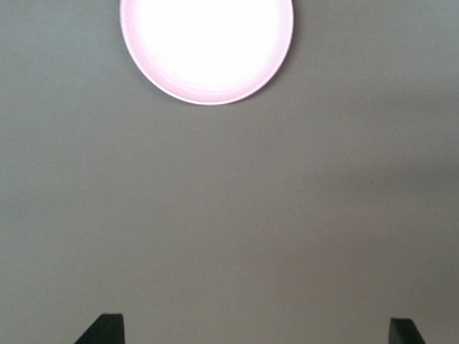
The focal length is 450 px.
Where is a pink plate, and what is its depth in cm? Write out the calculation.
Location: (205, 15)
Edge pixels: (119, 15), (293, 15)
Size in the image = 293 − 119 = 174 px
Physical size ≈ 20.3 cm
Depth = focal length × physical size ÷ size in the image = 450 × 20.3 ÷ 174 = 52.5 cm
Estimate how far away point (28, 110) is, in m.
0.57
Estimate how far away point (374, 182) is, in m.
0.60
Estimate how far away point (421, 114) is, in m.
0.58
